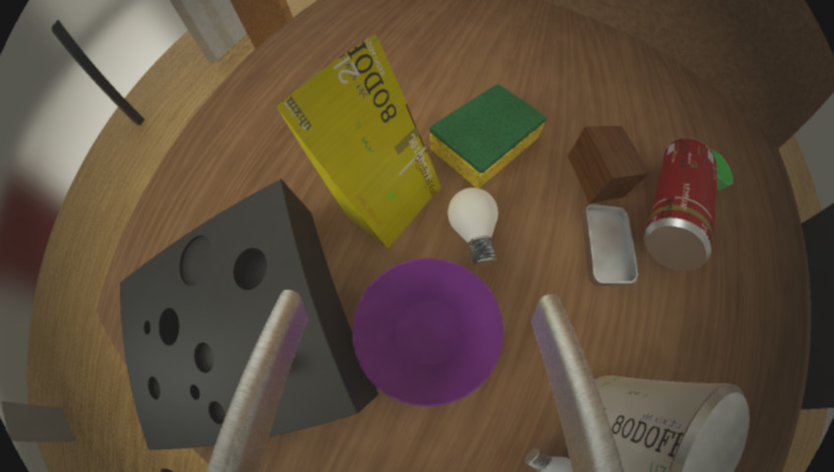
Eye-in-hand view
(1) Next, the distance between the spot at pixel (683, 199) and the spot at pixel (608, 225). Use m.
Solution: About 0.07 m
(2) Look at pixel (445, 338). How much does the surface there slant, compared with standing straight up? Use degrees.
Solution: About 90°
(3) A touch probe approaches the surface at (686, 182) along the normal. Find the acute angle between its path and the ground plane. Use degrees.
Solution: About 51°
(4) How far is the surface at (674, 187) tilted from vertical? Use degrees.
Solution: About 30°
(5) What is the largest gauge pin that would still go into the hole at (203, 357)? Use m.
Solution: About 0.02 m
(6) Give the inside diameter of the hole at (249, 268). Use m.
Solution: About 0.03 m
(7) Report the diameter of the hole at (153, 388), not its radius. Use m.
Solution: About 0.02 m
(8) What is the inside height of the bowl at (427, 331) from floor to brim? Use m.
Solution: About 0.03 m
